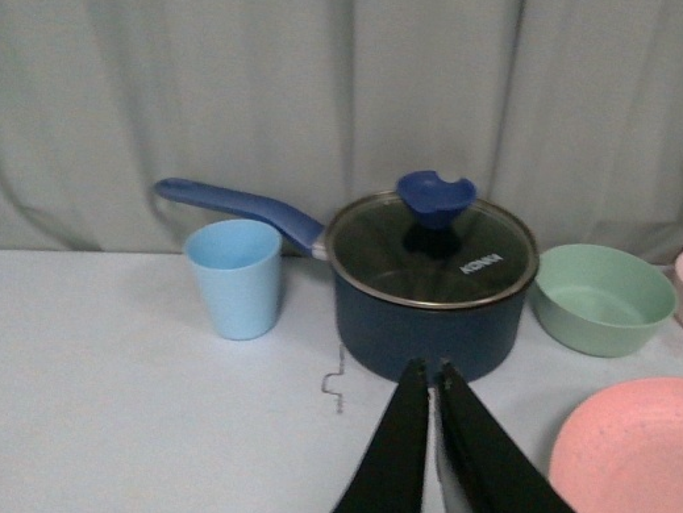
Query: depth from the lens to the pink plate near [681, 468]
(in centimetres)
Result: 34.0 cm
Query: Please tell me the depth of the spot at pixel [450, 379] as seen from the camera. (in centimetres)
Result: 9.0 cm
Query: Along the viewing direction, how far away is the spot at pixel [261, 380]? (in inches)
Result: 16.9 in
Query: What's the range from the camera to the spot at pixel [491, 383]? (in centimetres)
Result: 41.8 cm
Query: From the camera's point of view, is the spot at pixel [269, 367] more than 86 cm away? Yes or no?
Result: no
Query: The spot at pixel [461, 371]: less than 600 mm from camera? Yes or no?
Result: yes
